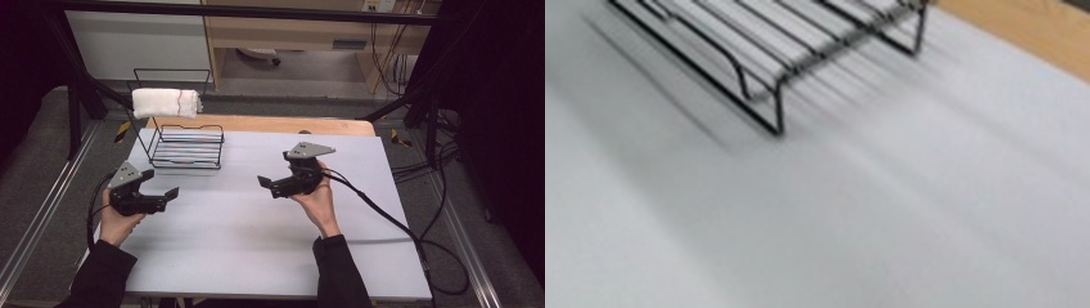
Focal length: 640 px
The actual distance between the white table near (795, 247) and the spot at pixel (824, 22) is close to 18.3 centimetres.
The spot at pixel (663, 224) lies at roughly 29.6 centimetres from the camera.
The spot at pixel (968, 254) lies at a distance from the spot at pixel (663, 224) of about 13.8 centimetres.
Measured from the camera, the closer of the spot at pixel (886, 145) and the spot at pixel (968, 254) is the spot at pixel (968, 254).
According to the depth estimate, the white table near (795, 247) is 28.7 centimetres from the camera.
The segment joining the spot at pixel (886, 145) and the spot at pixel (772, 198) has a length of 6.8 centimetres.
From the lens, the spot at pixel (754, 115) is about 34.8 centimetres away.
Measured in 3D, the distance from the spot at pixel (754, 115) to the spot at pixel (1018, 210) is 14.2 centimetres.
